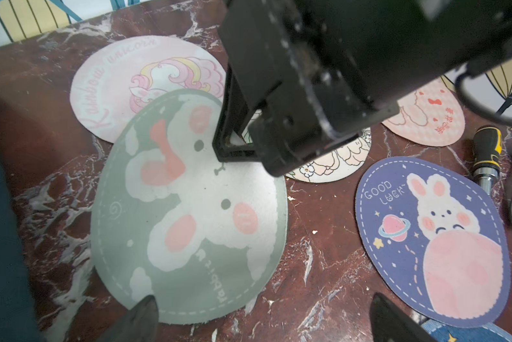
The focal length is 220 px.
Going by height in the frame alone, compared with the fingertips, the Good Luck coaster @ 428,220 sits higher.
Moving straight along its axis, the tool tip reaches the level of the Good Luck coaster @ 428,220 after 14.0 cm.
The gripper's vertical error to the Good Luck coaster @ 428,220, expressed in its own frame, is 6.3 cm down.
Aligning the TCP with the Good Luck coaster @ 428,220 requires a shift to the right.
